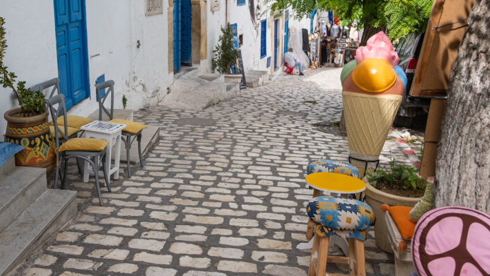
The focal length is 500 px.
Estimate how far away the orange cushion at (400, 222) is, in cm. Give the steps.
Opposite edges: (391, 206), (409, 240)
True size ≈ 24.9 cm
Apparent size = √((409 − 391)² + (240 − 206)²) = 38 px
Distance from the camera = focal length × true size / apparent size = 500 × 24.9 / 38 = 327.6 cm
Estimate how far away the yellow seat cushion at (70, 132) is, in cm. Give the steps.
Opposite edges: (49, 124), (79, 131)
True size ≈ 35.0 cm
Apparent size = √((79 − 49)² + (131 − 124)²) = 31 px
Distance from the camera = focal length × true size / apparent size = 500 × 35.0 / 31 = 564.5 cm
